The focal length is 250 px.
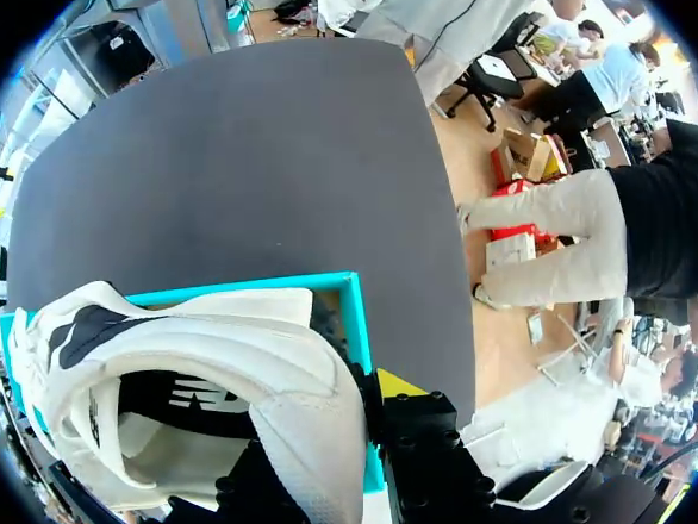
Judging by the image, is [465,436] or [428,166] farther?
[465,436]

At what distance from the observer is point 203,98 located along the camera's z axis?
0.411 meters

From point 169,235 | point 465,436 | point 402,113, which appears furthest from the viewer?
point 465,436

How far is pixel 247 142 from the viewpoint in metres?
0.410

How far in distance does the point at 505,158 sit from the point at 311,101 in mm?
1321

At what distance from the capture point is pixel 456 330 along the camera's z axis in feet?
1.369

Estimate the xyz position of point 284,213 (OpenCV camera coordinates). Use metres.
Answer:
(-0.107, -0.080, 0.402)

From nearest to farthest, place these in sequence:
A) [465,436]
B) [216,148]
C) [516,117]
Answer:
1. [216,148]
2. [465,436]
3. [516,117]

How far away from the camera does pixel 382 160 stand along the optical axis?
1.445 feet

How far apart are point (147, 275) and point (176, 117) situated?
353 millimetres

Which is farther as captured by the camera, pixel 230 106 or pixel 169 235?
pixel 230 106

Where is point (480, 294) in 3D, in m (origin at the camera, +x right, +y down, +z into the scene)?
(0.692, 0.167, 1.191)

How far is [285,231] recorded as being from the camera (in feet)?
1.307

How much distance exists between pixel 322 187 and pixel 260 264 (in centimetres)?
16.5

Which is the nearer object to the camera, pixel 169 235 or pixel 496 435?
pixel 169 235

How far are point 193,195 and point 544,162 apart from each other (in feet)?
5.469

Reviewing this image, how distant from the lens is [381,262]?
1.356ft

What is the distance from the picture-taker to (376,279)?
1.340ft

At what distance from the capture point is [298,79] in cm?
44.5

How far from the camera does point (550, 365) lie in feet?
4.166

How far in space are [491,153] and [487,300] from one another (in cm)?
97.8

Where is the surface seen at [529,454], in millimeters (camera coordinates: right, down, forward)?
(1410, 1490, 1136)

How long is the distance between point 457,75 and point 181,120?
89.8cm
